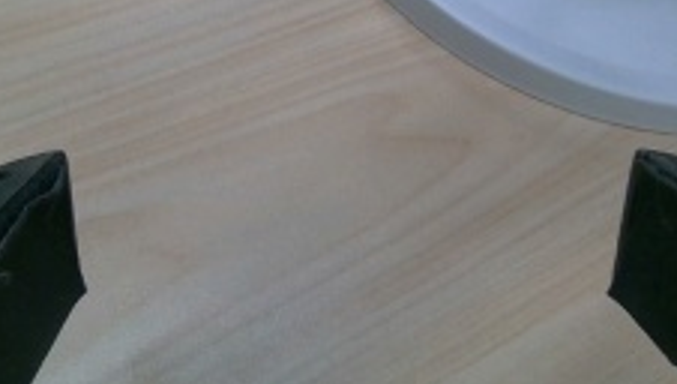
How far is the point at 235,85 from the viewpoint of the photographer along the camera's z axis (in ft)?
0.589

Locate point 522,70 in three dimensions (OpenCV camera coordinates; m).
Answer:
(0.052, -0.035, 0.187)

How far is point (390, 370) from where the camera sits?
15.2 centimetres

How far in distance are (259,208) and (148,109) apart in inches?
1.65

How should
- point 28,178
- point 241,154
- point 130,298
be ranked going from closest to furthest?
point 28,178 < point 130,298 < point 241,154

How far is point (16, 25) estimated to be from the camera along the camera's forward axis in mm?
178

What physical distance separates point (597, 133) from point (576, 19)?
0.114ft

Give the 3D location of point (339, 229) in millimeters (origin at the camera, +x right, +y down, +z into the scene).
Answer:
(0, 9, 165)

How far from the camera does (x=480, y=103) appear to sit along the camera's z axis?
189 millimetres

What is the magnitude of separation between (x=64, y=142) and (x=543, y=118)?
0.133 metres

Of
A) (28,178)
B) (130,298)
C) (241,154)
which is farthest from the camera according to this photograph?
(241,154)

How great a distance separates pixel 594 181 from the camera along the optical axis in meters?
0.183

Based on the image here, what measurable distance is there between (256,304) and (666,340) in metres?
0.088

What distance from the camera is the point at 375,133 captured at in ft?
0.588

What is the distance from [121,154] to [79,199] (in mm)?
16

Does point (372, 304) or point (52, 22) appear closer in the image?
point (372, 304)

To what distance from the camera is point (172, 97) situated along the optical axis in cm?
17.5

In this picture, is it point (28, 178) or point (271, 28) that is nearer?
point (28, 178)

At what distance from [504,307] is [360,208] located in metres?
0.042

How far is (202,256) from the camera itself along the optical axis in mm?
156

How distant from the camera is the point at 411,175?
0.575 feet

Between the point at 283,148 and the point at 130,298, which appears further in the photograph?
the point at 283,148

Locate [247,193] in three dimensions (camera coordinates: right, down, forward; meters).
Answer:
(-0.024, 0.000, 0.166)
